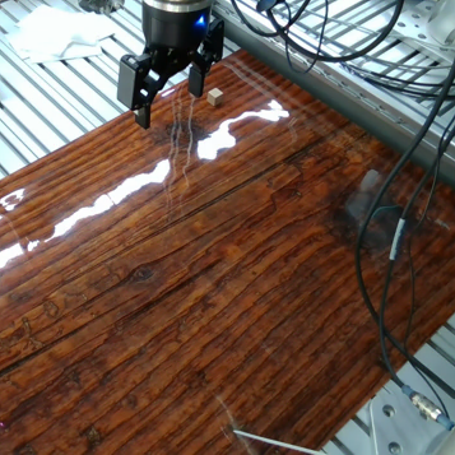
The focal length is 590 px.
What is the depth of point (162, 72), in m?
0.667
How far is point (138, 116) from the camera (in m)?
0.706
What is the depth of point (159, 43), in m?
0.635
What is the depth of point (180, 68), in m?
0.691
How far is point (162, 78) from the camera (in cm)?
67.0
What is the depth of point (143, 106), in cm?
69.6
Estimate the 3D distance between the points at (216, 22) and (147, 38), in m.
0.098
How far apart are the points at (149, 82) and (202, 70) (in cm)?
8.9
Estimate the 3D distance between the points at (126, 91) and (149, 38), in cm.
6.8
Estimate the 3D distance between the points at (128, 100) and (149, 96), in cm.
2.7
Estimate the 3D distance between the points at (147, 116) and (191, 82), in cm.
9.2
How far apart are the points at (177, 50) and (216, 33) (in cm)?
6.2
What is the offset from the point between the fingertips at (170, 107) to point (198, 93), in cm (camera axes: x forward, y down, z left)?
1.1, -2.0, -3.6
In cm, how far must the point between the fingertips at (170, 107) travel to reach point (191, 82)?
4.6
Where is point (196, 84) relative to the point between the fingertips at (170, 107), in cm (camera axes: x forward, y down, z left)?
0.4, -3.0, -3.4
